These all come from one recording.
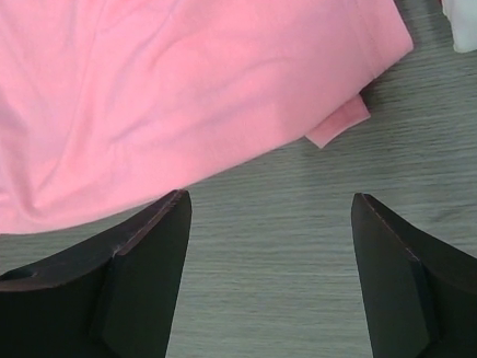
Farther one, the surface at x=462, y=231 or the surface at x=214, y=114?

It would be the surface at x=214, y=114.

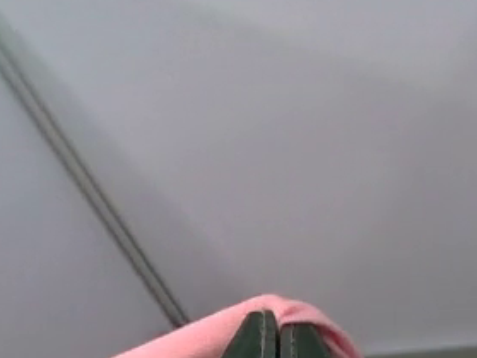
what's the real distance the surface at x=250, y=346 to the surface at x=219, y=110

Around 872 mm, point to point.

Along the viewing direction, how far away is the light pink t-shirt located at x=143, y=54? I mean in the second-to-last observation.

272 mm or so.

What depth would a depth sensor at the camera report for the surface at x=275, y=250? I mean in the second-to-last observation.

The camera is 273 mm from the surface at x=275, y=250.

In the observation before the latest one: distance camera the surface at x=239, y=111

Somewhere near 257 mm.

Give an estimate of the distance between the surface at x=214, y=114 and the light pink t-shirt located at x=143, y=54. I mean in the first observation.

~61 mm

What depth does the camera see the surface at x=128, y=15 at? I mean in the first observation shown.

274 mm from the camera.

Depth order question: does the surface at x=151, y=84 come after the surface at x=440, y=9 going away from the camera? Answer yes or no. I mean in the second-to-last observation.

Yes

